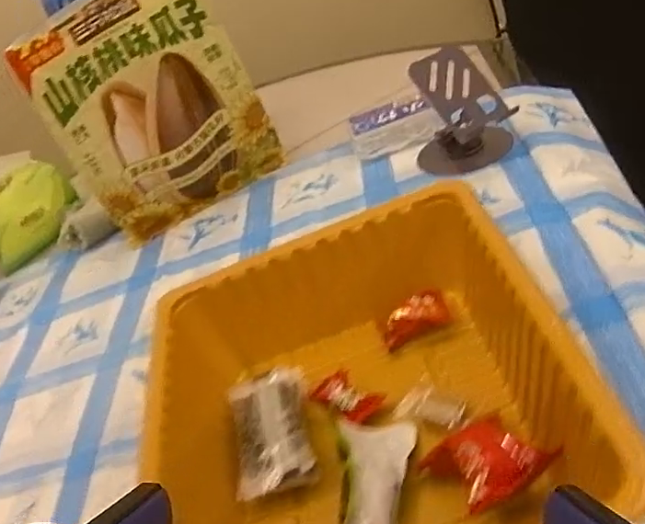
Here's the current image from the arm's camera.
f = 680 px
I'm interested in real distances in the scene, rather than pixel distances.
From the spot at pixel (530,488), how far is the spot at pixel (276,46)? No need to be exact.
Approximately 1172 mm.

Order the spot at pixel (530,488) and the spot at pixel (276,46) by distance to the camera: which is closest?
The spot at pixel (530,488) sits closer.

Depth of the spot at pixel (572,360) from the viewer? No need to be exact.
280 mm from the camera.

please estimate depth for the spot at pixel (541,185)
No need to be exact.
I'd estimate 518 mm.

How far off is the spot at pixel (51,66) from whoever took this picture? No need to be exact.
I'd say 595 mm.

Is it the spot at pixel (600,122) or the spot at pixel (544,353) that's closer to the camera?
the spot at pixel (544,353)

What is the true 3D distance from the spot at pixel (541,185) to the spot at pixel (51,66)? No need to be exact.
They're about 447 mm apart.

